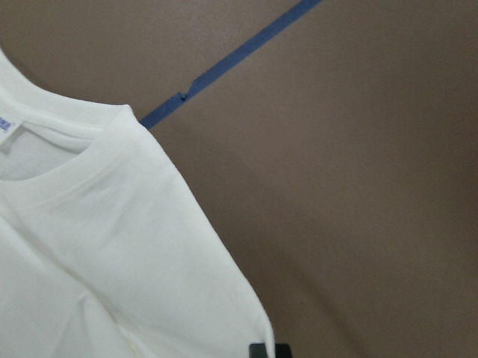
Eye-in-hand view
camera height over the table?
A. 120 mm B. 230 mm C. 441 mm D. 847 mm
B
